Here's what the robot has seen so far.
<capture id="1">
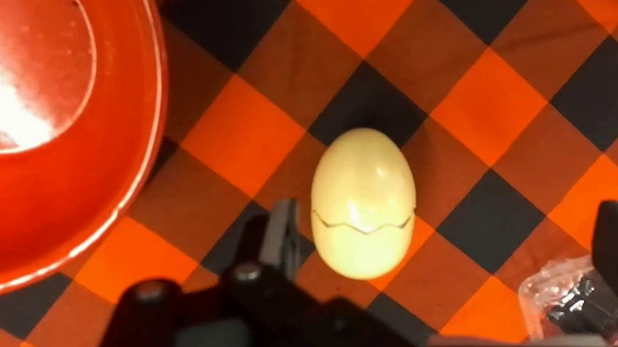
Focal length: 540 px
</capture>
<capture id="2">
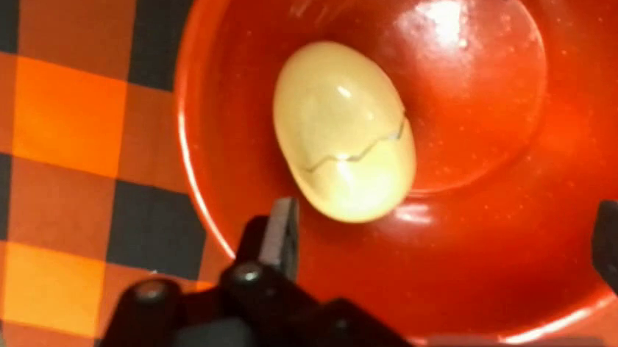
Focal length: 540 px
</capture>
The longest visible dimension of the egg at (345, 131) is six centimetres.
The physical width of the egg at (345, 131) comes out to four centimetres.
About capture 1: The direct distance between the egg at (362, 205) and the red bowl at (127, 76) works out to ten centimetres.
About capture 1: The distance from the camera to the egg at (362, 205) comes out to twenty centimetres.
